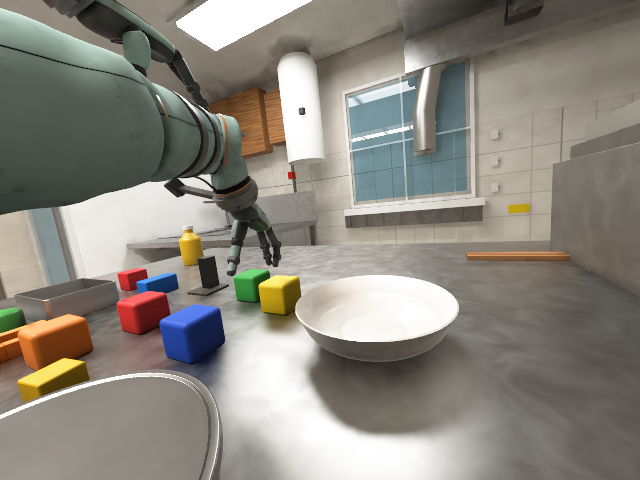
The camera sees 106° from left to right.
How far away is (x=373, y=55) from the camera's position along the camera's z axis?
3198mm

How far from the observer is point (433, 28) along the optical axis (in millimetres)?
2620

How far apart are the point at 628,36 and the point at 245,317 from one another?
4.055 metres

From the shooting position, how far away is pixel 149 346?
42.2cm

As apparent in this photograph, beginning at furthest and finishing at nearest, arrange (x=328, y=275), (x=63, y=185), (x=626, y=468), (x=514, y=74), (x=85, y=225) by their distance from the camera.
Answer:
(x=514, y=74), (x=85, y=225), (x=328, y=275), (x=626, y=468), (x=63, y=185)

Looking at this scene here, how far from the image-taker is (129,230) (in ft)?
9.103

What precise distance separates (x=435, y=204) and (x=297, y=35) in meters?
2.687

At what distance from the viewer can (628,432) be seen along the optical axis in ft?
0.658

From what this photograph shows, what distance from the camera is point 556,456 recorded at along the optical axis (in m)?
0.189

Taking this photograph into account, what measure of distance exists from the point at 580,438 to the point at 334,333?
0.865 ft

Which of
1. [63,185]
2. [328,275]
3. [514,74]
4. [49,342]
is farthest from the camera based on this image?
[514,74]

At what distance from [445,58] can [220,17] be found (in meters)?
2.406

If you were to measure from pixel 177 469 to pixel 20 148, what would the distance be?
154 millimetres

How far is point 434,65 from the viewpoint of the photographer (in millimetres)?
2726

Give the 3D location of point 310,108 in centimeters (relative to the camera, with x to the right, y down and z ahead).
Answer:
(-12.1, -167.0, 308.0)

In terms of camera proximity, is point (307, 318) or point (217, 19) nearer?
point (307, 318)

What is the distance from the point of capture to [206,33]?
2.660 meters

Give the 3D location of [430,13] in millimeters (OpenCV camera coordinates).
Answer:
(1092, -2239, 2397)

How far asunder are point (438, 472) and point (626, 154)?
616 mm

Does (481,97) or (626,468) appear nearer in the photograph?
(626,468)

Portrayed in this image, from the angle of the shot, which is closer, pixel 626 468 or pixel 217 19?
pixel 626 468

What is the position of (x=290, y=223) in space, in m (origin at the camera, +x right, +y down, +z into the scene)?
(-0.406, -0.227, 3.334)

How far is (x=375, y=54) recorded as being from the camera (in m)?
3.186
